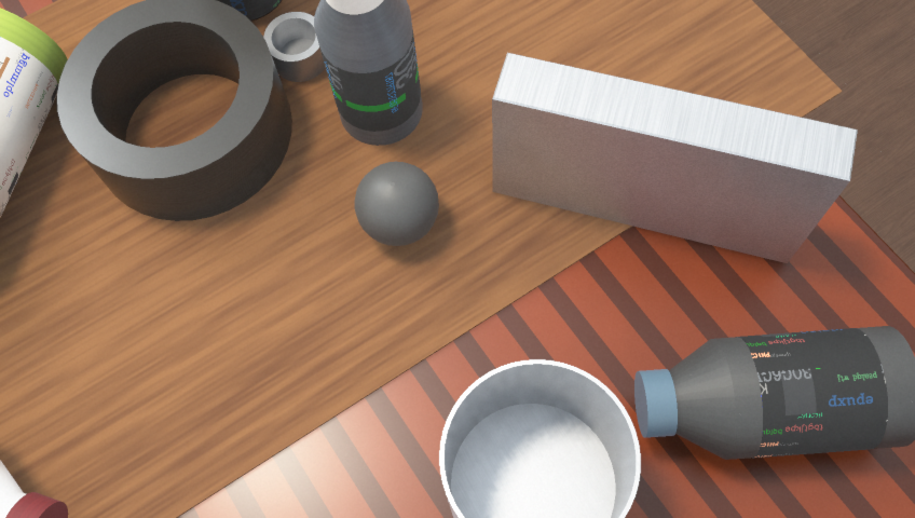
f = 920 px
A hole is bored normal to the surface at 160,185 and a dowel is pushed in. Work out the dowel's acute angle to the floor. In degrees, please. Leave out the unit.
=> 0
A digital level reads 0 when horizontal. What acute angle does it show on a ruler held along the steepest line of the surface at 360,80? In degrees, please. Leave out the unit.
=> 90
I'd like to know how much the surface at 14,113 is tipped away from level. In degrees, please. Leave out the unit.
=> 71
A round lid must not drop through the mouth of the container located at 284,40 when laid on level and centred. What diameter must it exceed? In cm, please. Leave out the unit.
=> 2.5
